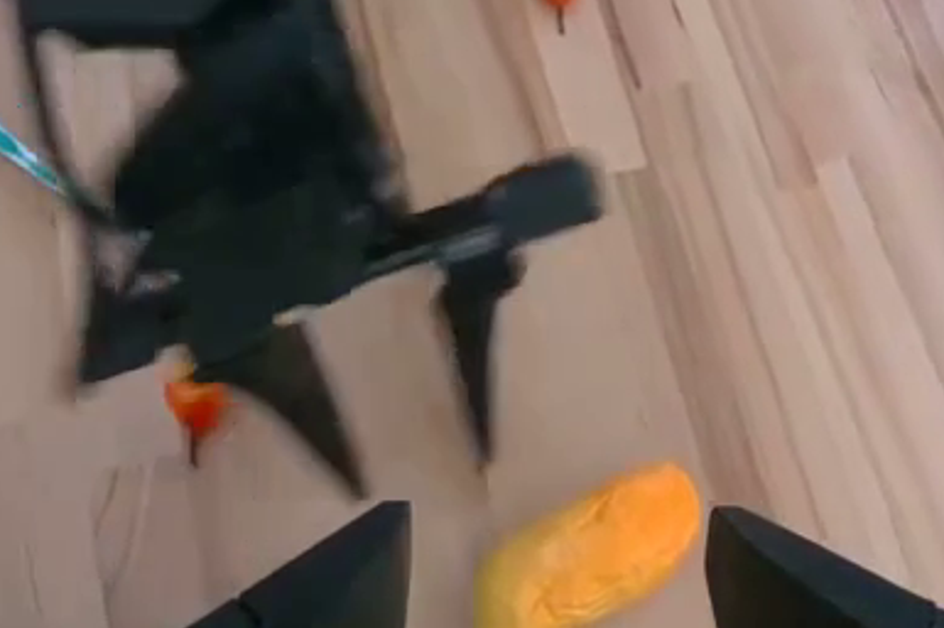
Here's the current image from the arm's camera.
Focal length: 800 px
With the gripper opened to 0.8 in, will the yellow oblong fruit fit between the fingers?
A: Yes B: No
-> B
length the yellow oblong fruit please
A: 4.4 in B: 8.2 in
-> A
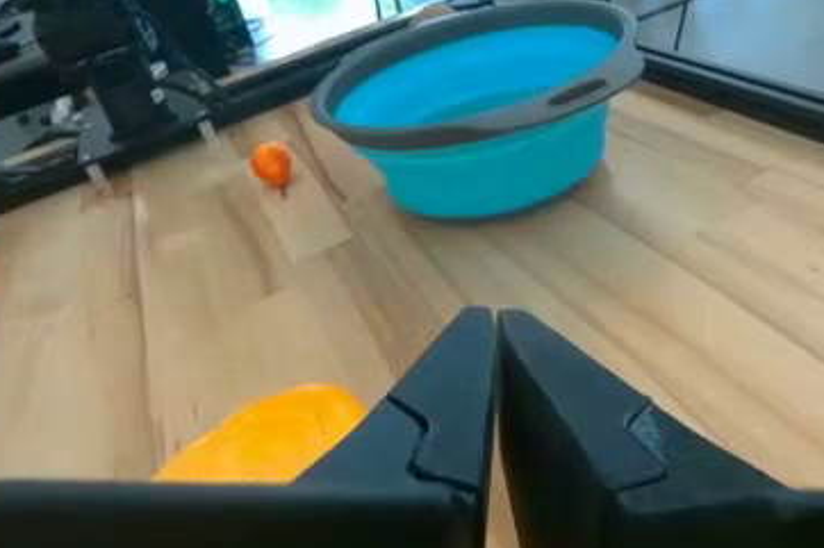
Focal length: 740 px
With the gripper opened to 3.4 in, will the blue bowl fit between the fingers?
A: No B: Yes
-> A
